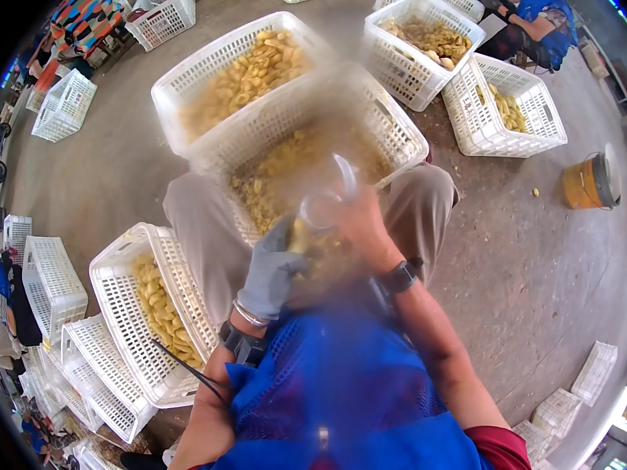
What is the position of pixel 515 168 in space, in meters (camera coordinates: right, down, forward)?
(0.966, -0.337, 0.833)

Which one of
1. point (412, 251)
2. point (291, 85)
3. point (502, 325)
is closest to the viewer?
point (412, 251)

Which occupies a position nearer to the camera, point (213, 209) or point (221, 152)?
point (213, 209)

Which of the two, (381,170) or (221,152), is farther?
(381,170)

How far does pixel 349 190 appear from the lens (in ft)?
0.983

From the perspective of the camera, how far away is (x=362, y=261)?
31.9cm

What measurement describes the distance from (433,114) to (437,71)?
0.274 m

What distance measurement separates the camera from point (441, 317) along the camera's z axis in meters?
0.306

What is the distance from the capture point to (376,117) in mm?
631

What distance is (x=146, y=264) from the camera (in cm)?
72.5

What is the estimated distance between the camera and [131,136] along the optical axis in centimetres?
81.1

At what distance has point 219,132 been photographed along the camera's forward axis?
1.765 feet

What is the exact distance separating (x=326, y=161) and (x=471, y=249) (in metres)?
0.646

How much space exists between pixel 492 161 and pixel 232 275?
110.1 centimetres

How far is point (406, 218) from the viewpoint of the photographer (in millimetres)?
372

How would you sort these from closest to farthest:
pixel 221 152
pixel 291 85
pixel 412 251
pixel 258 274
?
1. pixel 258 274
2. pixel 412 251
3. pixel 291 85
4. pixel 221 152

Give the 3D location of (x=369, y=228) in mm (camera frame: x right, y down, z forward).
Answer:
(72, -9, 304)

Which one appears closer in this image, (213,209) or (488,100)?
(213,209)

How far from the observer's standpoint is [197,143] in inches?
21.11

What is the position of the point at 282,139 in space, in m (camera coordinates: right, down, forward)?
(-0.111, -0.327, 0.775)

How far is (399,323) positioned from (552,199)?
1.386 m

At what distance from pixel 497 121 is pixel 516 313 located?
2.891 feet

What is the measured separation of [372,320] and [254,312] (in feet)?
0.528
